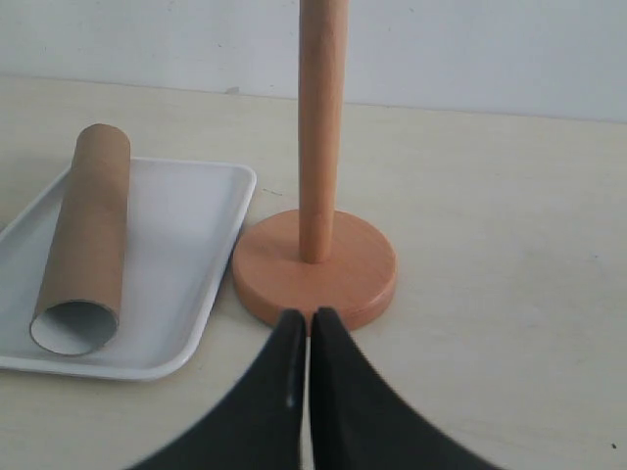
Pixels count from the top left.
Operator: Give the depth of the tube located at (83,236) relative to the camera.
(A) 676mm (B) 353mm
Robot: B
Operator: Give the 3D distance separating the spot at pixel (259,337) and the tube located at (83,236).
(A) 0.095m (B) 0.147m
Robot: B
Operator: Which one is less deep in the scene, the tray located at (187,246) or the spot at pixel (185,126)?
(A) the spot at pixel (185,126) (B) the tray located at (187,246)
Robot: B
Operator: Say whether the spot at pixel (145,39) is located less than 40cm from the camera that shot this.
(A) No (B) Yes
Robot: A
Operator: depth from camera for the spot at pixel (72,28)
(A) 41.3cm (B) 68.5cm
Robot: B
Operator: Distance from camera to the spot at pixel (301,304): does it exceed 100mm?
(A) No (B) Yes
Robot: B
